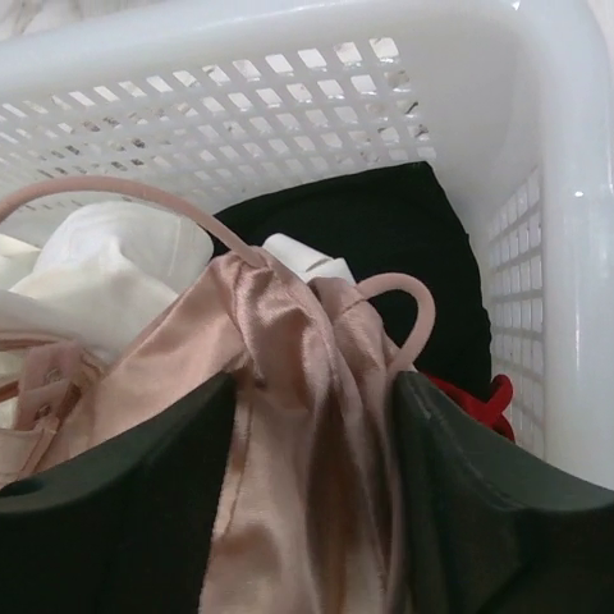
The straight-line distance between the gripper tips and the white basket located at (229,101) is 9.7 centimetres.
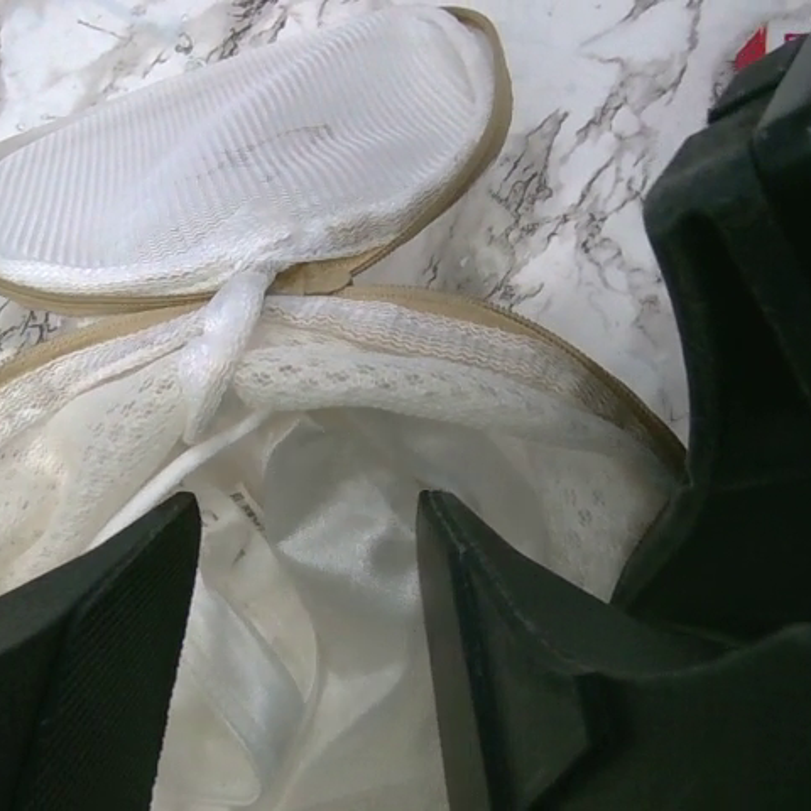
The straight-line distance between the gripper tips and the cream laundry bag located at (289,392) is 3.0 centimetres.
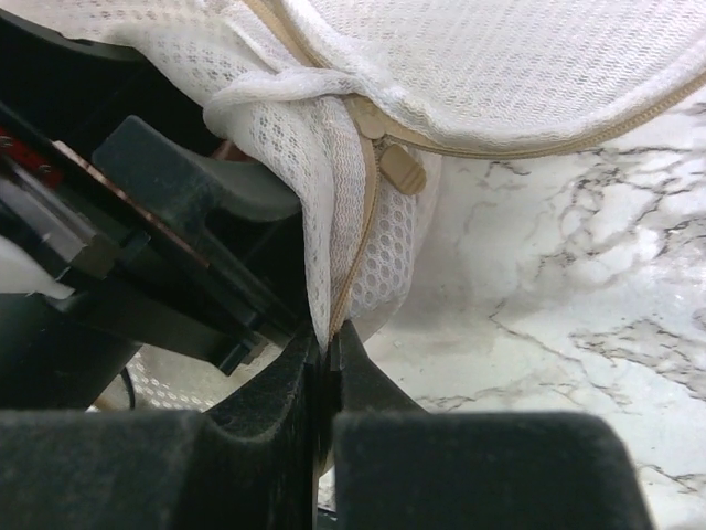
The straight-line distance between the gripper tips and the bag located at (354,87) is 7.1 centimetres.
